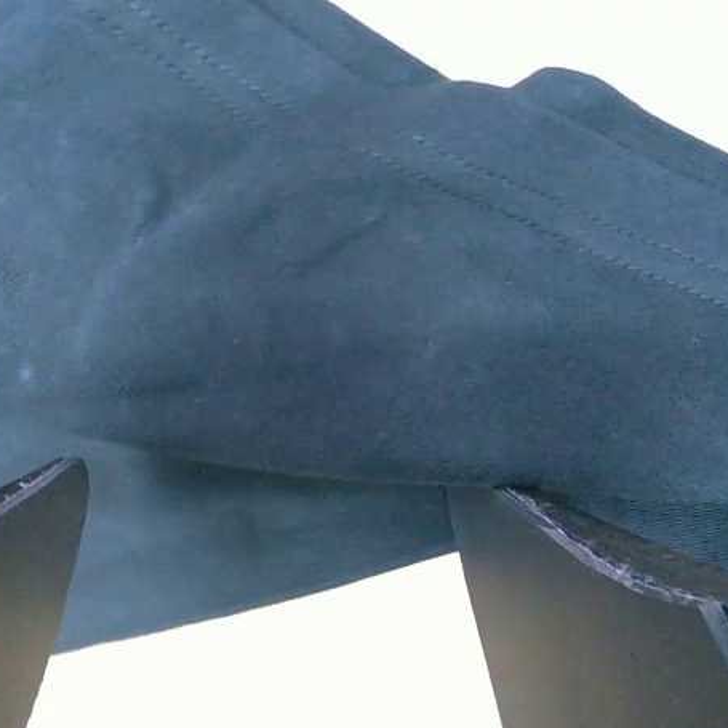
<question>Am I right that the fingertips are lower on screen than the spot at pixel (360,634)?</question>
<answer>No</answer>
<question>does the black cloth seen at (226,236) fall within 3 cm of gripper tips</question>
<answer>No</answer>
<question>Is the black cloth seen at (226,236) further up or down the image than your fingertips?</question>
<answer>Up</answer>
